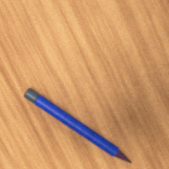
[request] Is the camera more than 0.7m away from the pen @ column 74, row 124?
[reply] no
[request] What's the distance from my viewpoint to pixel column 130, row 160 (meters)? A rough figure will do.
[reply] 0.34m
[request] camera to pixel column 147, row 14 distance pls
Answer in meters. A rough figure will do.
[reply] 0.32m
[request] What's the camera depth reading for pixel column 127, row 8 (meters)? A rough figure will do.
[reply] 0.32m
[request] Tell me the distance from the camera to pixel column 31, row 135. Answer in meters. A rough figure will do.
[reply] 0.34m
